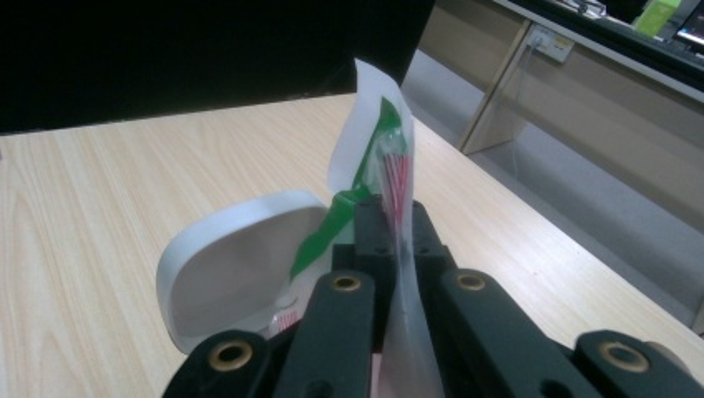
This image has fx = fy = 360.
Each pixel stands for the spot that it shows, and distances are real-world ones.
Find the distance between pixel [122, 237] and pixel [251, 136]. Roughly 203 mm
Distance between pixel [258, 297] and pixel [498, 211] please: Roughly 397 mm
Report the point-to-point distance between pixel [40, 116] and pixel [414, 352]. Roughly 807 mm
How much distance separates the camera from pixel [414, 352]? Roughly 73 mm
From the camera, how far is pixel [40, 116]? Roughly 628 mm
